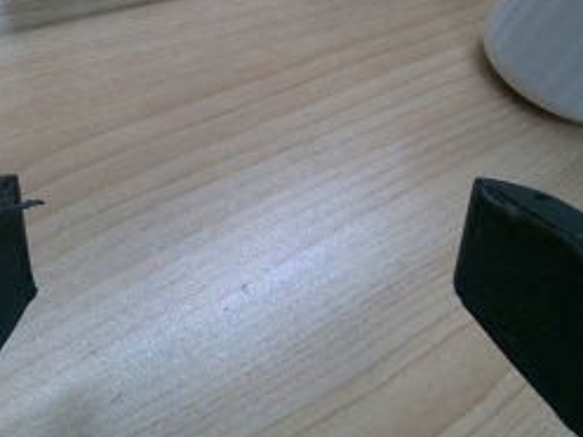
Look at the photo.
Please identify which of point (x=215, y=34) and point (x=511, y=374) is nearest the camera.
point (x=511, y=374)

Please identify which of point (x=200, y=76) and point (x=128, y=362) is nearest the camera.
point (x=128, y=362)

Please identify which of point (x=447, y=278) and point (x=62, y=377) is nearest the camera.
point (x=62, y=377)

